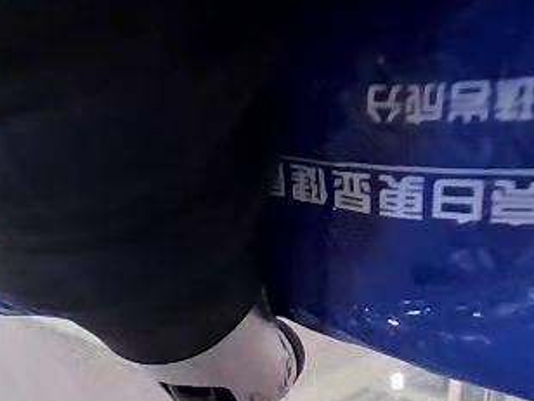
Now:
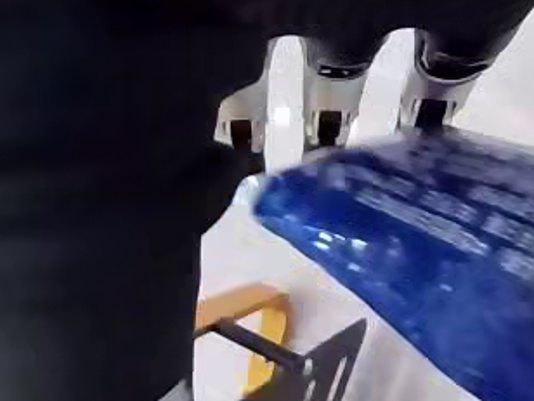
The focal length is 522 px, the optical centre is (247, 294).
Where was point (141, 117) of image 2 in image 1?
on the gripper
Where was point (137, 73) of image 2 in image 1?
on the gripper
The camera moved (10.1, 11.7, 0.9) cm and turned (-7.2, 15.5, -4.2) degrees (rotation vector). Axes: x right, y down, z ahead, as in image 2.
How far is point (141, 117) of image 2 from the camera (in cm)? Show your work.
In image 1: it moves with the camera, so can't triangulate
Depth by eye ≈ 5.0 cm
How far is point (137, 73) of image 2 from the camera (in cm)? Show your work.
In image 1: it moves with the camera, so can't triangulate
Depth by eye ≈ 4.7 cm
